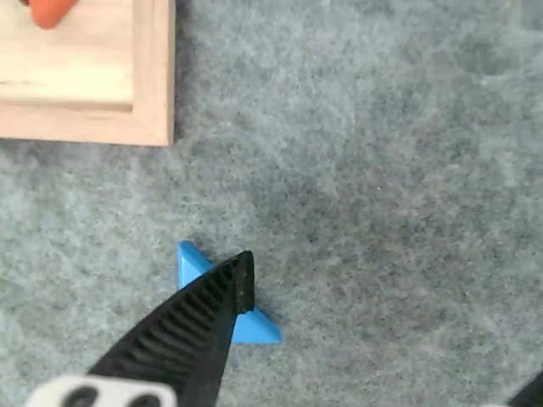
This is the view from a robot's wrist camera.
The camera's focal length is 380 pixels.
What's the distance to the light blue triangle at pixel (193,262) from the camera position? Roughly 5.2in from the viewpoint.
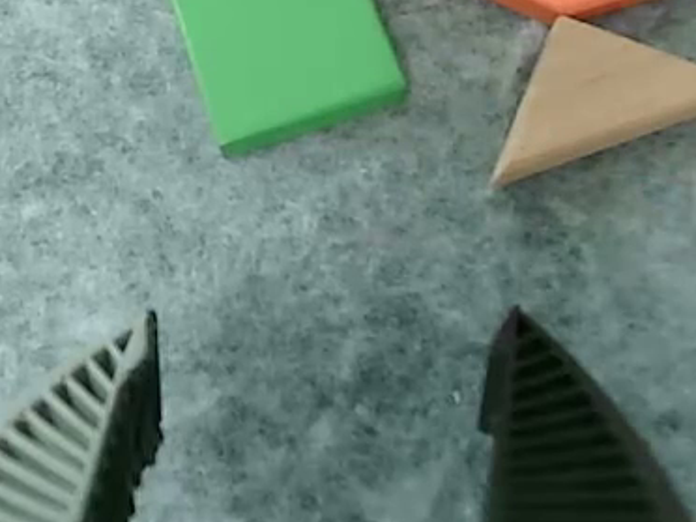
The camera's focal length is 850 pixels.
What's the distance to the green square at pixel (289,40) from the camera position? Roughly 5.6in from the viewpoint.
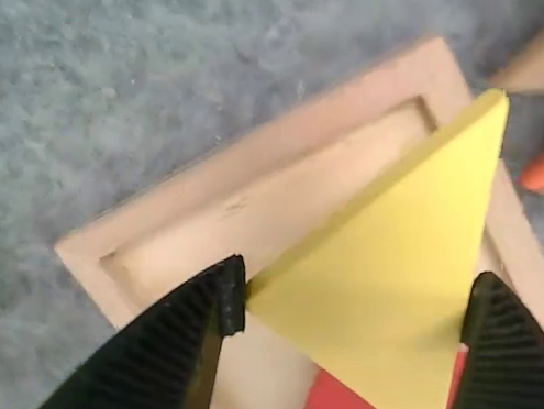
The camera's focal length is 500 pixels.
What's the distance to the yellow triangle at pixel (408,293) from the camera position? Roughly 4.4in from the viewpoint.
